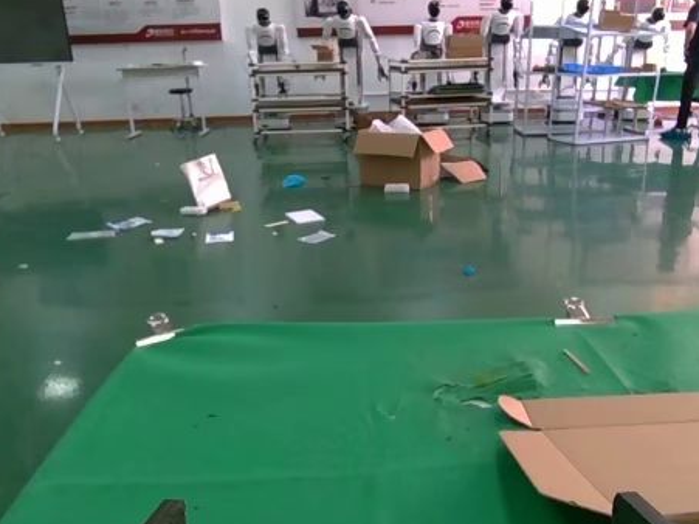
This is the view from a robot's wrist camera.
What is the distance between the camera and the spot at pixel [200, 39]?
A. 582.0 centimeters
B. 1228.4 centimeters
A

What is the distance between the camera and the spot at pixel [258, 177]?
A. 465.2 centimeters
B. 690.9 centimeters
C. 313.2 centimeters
A

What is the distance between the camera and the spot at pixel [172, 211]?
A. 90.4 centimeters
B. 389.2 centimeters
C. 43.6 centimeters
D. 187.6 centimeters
B

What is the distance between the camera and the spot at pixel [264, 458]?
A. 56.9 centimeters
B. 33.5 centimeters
A

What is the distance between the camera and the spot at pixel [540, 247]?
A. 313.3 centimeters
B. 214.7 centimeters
A

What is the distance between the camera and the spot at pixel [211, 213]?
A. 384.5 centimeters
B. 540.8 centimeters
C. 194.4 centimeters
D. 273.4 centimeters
A

